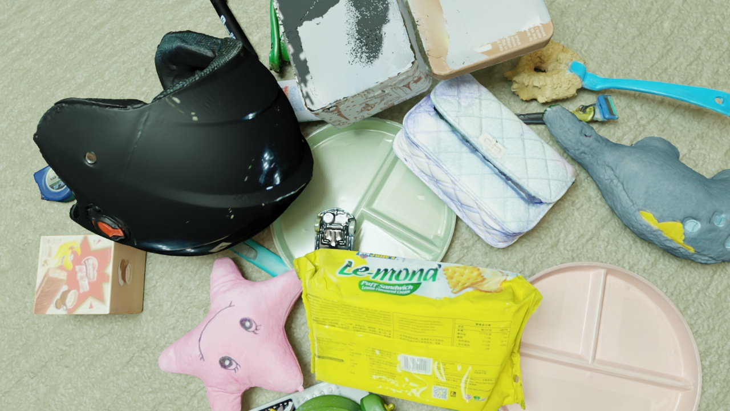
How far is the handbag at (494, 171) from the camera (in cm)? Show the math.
Edges: (419, 102), (543, 217)
Physical size ~ 19.5 cm
Size in the image = sqrt((543 - 419)**2 + (217 - 102)**2) = 169 px
Focal length ~ 520 px
Depth = focal length * physical size / size in the image = 520 * 19.5 / 169 = 60.0 cm
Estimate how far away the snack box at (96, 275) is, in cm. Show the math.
Edges: (36, 275), (144, 274)
Physical size ~ 13.2 cm
Size in the image = sqrt((144 - 36)**2 + (275 - 274)**2) = 108 px
Depth = focal length * physical size / size in the image = 520 * 13.2 / 108 = 63.6 cm
